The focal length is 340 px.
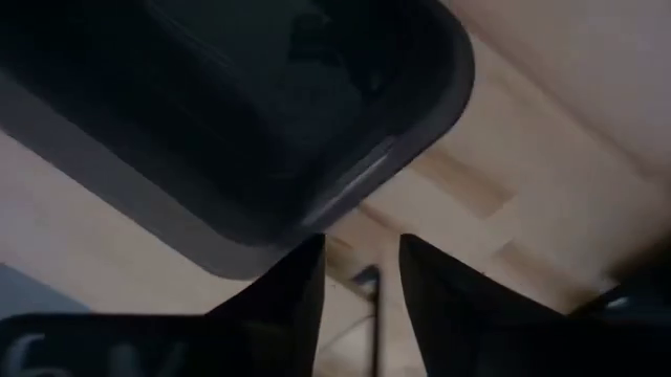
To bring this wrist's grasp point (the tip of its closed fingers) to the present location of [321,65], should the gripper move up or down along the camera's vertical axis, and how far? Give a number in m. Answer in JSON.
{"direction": "up", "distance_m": 0.101}

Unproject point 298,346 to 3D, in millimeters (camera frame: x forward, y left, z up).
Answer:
(62, 7, -28)

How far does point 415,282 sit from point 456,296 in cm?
2.4

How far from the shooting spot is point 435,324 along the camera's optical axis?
81mm

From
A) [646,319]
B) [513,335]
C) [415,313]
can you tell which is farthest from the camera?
[646,319]

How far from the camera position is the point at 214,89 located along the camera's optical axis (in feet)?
0.746

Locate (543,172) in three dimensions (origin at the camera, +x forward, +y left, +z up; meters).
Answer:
(0.241, -0.147, 0.014)

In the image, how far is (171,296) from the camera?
299mm

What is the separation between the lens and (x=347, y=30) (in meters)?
0.206

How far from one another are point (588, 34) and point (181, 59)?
25.0 cm

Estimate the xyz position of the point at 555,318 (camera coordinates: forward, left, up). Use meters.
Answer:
(0.059, -0.038, -0.022)

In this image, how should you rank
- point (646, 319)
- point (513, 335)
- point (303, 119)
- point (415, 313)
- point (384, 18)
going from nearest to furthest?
point (513, 335) → point (415, 313) → point (384, 18) → point (303, 119) → point (646, 319)

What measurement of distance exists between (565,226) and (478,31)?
165 mm

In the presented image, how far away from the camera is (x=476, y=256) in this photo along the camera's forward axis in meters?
0.283

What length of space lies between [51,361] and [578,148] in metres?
0.279

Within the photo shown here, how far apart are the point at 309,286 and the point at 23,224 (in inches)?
12.69

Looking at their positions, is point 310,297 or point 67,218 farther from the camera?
point 67,218

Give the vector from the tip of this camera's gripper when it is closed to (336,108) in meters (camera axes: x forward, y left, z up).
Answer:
(0.119, 0.012, 0.076)

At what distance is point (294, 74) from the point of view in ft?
0.728

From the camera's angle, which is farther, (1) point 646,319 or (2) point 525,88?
(1) point 646,319

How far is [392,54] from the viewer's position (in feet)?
0.686

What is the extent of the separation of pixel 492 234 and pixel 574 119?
0.100 metres

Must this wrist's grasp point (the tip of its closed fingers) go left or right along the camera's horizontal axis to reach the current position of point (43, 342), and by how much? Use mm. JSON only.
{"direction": "left", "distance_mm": 39}

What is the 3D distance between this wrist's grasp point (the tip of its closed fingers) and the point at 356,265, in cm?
19.5

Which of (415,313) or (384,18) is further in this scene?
(384,18)

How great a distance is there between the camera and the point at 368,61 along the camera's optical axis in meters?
0.213

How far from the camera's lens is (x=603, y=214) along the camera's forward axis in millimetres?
252
